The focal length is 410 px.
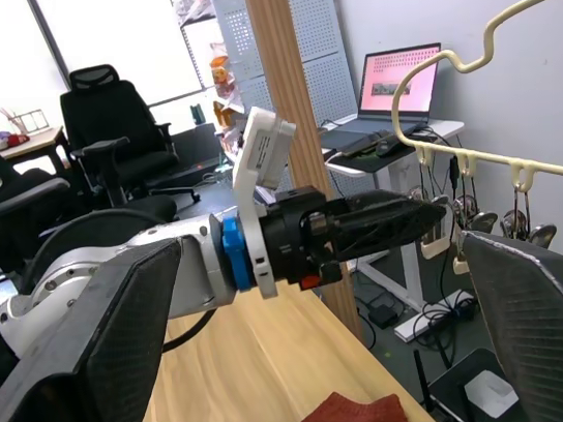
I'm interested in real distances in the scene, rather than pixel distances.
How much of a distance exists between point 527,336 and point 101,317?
7.8 centimetres

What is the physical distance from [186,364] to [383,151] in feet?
2.518

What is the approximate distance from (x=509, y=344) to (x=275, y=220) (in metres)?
0.179

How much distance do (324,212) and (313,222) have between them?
1.5cm

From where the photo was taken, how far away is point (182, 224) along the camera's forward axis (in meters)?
0.260

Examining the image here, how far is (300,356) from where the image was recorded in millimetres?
468

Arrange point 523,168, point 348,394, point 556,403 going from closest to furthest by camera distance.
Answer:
point 556,403
point 523,168
point 348,394

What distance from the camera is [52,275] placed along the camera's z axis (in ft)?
0.835

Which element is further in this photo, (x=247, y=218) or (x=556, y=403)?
(x=247, y=218)

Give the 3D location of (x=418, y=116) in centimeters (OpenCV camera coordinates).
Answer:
(42.5, -29.4, 123.3)

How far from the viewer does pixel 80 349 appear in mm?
61

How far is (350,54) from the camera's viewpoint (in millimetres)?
1680

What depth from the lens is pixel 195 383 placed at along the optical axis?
1.560 feet

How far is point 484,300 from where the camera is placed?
3.72 inches

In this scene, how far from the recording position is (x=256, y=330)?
1.744ft

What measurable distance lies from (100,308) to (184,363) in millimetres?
484

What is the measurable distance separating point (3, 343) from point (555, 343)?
0.986 ft

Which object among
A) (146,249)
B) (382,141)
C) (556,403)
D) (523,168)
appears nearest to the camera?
(556,403)

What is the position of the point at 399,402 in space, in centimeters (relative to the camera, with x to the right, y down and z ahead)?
(10.7, 17.4, 36.3)

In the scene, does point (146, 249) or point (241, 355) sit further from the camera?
point (241, 355)

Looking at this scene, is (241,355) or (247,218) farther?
(241,355)

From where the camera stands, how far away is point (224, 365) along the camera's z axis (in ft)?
1.602

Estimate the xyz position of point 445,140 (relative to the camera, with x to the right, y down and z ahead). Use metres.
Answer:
(0.465, -0.201, 1.128)
